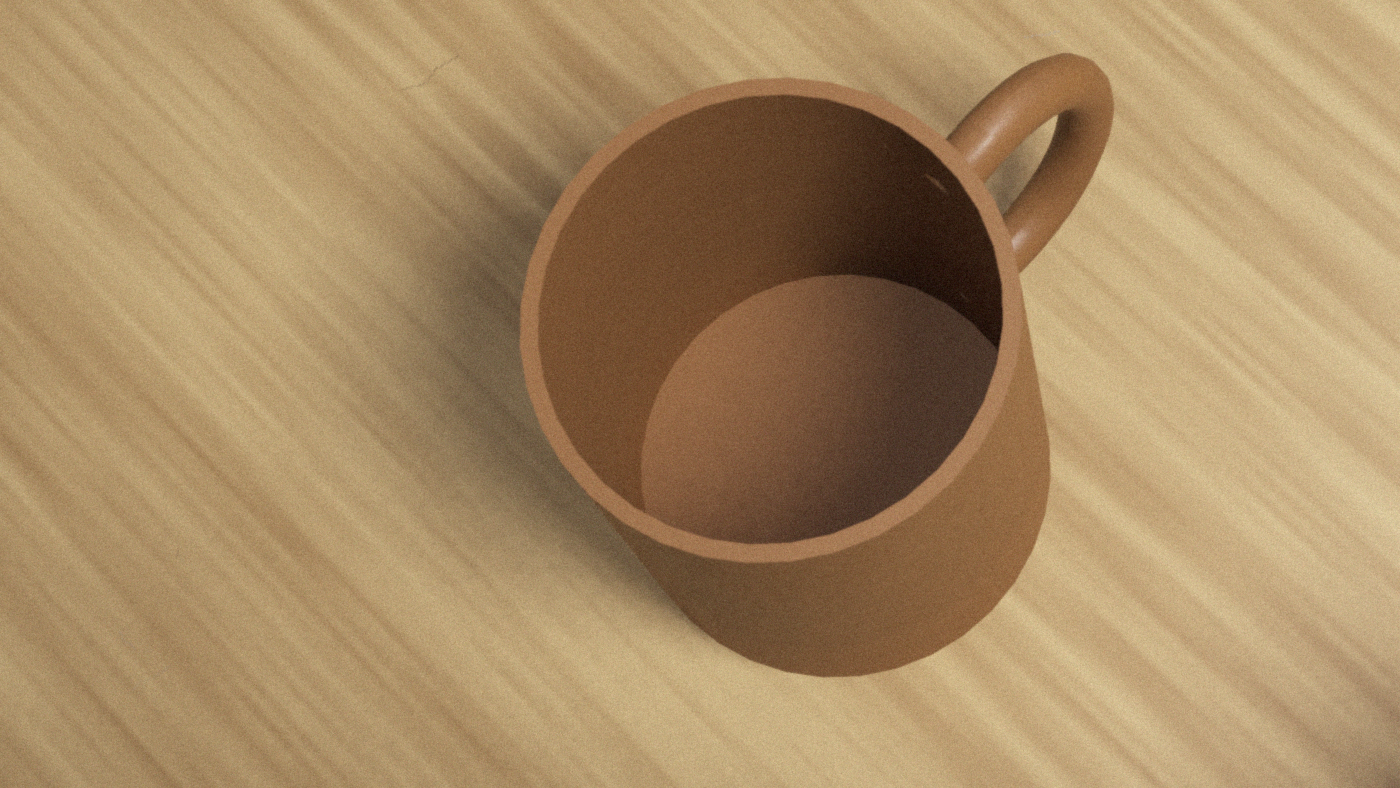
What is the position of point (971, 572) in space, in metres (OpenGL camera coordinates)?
(0.048, -0.032, -0.548)

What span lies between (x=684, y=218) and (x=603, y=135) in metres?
0.077

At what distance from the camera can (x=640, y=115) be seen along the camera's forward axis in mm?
624

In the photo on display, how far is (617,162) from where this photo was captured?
1.683ft

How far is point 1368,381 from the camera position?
58.6 centimetres

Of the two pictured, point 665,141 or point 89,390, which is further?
point 89,390

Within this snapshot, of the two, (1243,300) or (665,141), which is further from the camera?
(1243,300)

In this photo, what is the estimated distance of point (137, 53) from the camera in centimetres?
64.5

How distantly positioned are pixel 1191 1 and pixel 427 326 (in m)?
0.166

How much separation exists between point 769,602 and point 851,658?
0.176 ft

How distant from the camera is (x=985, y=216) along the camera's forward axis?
0.499 metres

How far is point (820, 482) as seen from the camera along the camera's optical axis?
0.594m

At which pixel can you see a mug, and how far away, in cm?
(811,356), 60.1 cm

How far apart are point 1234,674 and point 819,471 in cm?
8.8

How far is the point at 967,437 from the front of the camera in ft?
1.605

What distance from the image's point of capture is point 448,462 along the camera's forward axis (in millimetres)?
611

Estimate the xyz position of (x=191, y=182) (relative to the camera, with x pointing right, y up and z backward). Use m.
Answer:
(-0.105, 0.044, -0.635)

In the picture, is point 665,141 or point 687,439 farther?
point 687,439
